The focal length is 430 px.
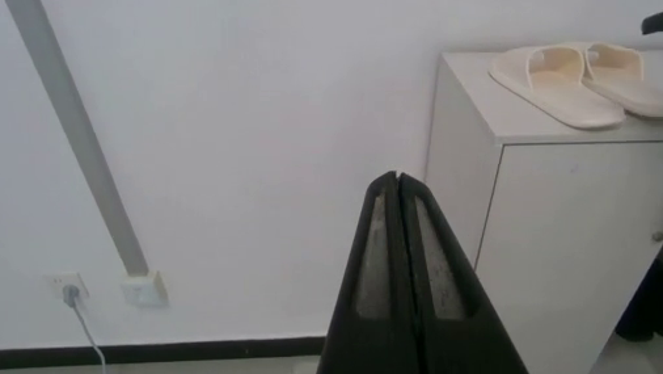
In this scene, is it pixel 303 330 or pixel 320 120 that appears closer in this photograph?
pixel 320 120

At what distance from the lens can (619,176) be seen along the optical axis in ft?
1.238

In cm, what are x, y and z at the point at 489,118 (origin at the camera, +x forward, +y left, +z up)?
(37.3, -14.1, 6.1)

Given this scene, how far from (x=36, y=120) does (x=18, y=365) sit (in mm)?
549

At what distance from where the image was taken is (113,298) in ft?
2.495

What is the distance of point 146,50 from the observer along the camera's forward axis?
54.5 cm

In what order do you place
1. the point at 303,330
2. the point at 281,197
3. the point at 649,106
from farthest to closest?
the point at 303,330, the point at 281,197, the point at 649,106

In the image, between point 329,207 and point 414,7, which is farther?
point 329,207

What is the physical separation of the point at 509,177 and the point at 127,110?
0.486m

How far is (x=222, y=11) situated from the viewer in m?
0.523

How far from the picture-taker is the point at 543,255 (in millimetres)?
429

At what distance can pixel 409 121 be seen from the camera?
60.1 cm

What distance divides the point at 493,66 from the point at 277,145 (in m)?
0.306

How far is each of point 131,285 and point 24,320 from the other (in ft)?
0.792

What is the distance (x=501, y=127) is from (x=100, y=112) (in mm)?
505

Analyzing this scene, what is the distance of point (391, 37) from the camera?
1.784 ft

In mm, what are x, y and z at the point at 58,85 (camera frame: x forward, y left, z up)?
(556, 339, 125)

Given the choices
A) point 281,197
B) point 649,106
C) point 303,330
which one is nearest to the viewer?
point 649,106

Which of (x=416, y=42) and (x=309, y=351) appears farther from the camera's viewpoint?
(x=309, y=351)

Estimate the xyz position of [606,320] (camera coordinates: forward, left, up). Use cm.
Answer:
(50.7, -34.8, -17.0)

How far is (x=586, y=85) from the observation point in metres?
0.420

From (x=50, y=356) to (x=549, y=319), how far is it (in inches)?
34.80

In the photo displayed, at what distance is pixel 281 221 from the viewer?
0.684m
